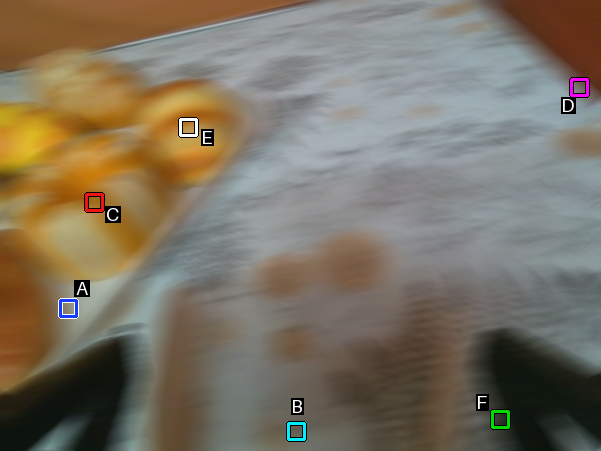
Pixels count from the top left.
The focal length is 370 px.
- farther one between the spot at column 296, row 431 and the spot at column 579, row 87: spot at column 579, row 87
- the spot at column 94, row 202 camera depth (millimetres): 192
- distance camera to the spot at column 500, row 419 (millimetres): 89
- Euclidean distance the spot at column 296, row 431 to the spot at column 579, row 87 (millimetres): 308
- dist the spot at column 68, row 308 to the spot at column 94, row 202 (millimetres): 66
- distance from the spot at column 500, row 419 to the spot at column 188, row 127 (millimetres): 218
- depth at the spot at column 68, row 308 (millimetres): 208
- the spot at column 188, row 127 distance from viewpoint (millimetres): 232
